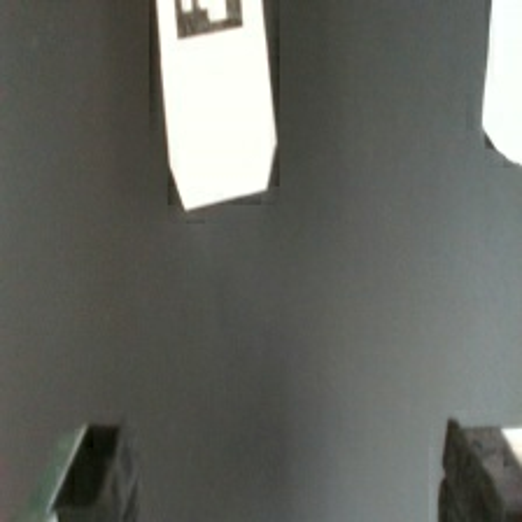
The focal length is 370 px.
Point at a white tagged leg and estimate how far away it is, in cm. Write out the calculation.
Pixel: (222, 106)
Opposite edges: (163, 105), (273, 97)
Size in pixels = sqrt((273 - 163)^2 + (105 - 97)^2) = 110 px
Actual size ≈ 3.1 cm
Distance from the camera = focal length * actual size / size in pixels = 370 * 3.1 / 110 = 10.4 cm
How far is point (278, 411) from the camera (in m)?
0.13
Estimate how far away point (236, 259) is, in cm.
13.1
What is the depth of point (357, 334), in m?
0.13
